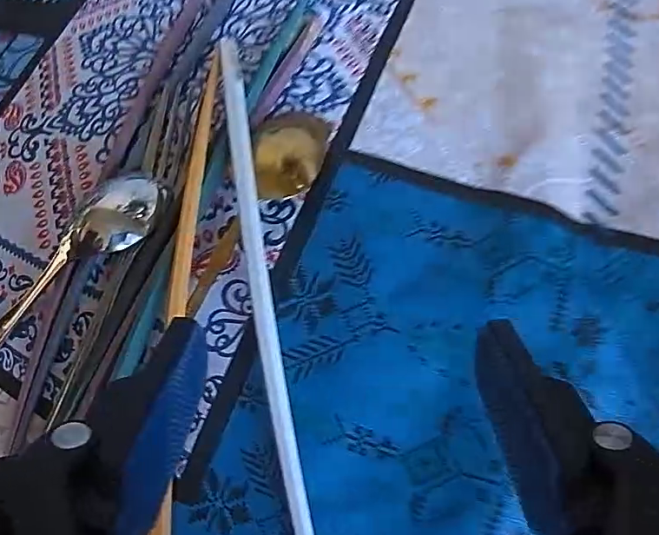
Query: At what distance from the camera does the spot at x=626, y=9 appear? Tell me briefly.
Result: In this image, the depth of the spot at x=626, y=9 is roughly 22 centimeters.
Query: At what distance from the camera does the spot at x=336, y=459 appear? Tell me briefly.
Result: In this image, the depth of the spot at x=336, y=459 is roughly 16 centimeters.
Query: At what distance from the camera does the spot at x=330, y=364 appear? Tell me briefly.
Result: In this image, the depth of the spot at x=330, y=364 is roughly 18 centimeters.
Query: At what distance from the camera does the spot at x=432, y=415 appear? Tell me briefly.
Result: In this image, the depth of the spot at x=432, y=415 is roughly 17 centimeters.
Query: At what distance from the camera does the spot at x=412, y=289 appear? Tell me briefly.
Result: In this image, the depth of the spot at x=412, y=289 is roughly 18 centimeters.
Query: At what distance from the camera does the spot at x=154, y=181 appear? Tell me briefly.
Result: In this image, the depth of the spot at x=154, y=181 is roughly 20 centimeters.
